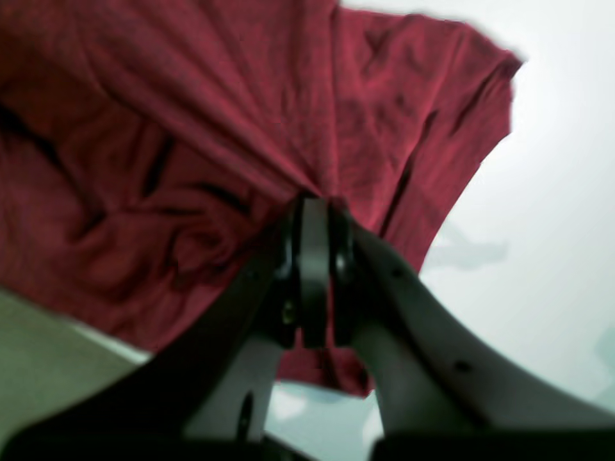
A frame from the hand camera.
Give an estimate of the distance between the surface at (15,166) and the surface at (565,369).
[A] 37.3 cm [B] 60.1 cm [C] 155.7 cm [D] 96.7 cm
[A]
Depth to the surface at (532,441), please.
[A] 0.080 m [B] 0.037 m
[B]
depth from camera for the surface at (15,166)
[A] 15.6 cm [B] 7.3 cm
[A]
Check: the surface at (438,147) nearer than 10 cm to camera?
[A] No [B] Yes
[A]
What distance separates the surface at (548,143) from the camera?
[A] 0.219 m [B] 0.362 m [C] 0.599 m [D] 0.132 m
[A]
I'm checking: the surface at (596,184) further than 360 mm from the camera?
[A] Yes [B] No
[B]
